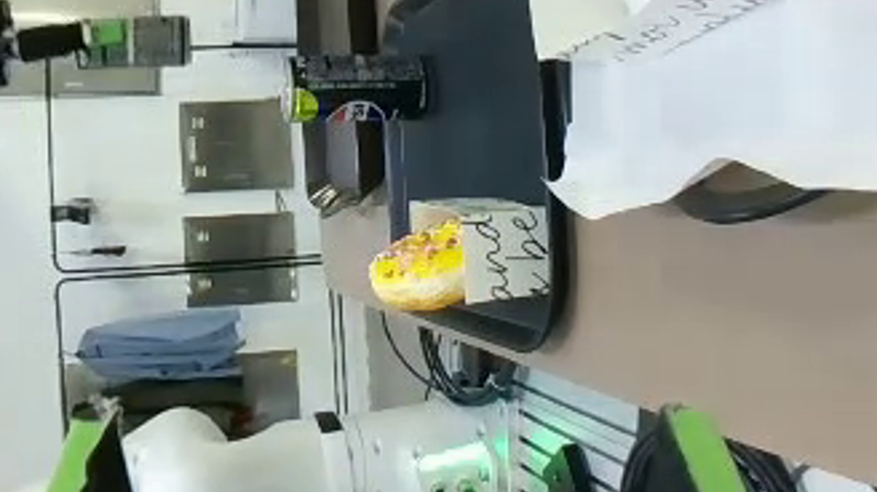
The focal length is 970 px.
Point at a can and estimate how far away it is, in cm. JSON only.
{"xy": [335, 86], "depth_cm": 75.1}
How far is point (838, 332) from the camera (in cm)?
32.6
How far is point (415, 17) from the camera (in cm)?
79.9
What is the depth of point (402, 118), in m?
0.84
